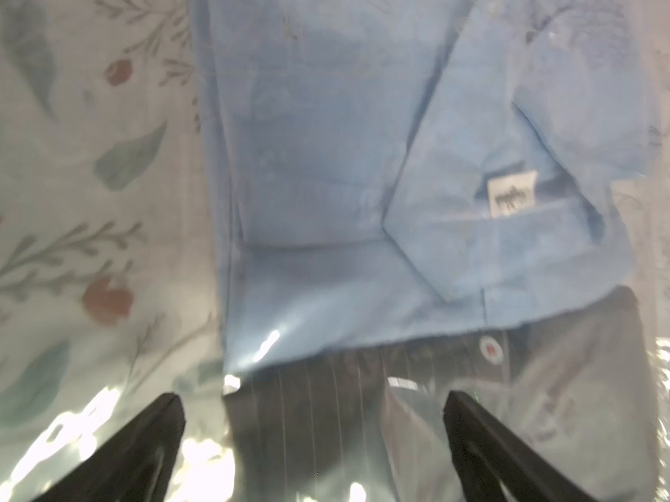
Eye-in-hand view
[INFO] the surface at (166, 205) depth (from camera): 0.100 meters
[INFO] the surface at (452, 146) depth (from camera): 0.142 meters
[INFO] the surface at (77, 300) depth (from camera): 0.092 meters
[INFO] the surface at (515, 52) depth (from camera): 0.154 meters
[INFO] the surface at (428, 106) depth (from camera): 0.135 meters
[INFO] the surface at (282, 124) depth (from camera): 0.110 meters
